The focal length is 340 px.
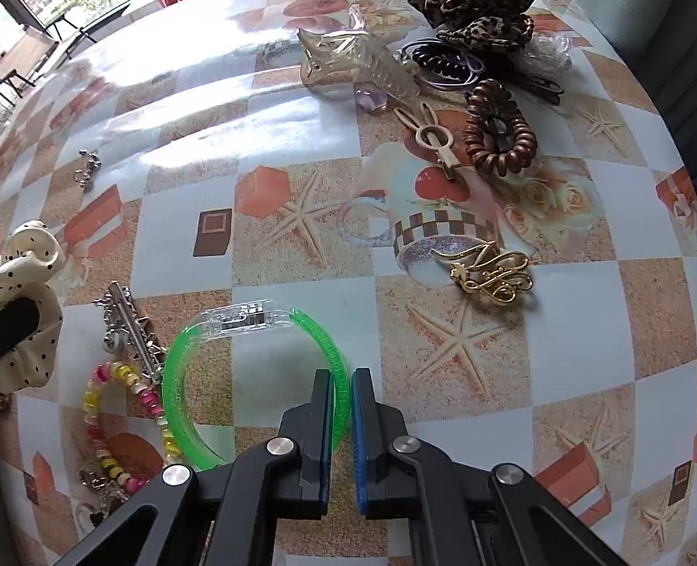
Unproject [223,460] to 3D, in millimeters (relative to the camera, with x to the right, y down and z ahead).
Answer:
(-55, 78, 126)

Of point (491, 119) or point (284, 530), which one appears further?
point (491, 119)

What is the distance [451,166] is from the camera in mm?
148

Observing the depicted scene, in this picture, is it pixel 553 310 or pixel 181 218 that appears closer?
pixel 553 310

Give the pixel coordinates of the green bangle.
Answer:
(250, 360)

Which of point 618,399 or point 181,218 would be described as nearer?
point 618,399

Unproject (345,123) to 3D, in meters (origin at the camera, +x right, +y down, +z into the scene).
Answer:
(-0.001, -0.089, 0.173)

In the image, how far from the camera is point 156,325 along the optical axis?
0.497ft

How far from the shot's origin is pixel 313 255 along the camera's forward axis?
0.153 meters

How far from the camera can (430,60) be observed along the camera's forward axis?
17.1 centimetres

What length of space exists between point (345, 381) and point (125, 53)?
1.234ft

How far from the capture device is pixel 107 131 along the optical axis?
20.1cm

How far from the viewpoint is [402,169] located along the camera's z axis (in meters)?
0.161

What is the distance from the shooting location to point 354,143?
0.168 meters

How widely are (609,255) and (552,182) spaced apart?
50 mm

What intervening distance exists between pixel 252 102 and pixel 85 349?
7.24 inches

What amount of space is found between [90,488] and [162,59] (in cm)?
33.2

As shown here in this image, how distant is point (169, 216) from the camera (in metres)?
0.168
